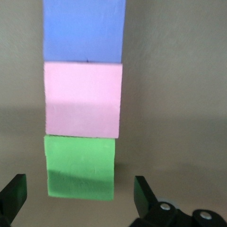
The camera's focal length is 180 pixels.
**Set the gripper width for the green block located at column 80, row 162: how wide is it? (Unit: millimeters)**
about 58 millimeters

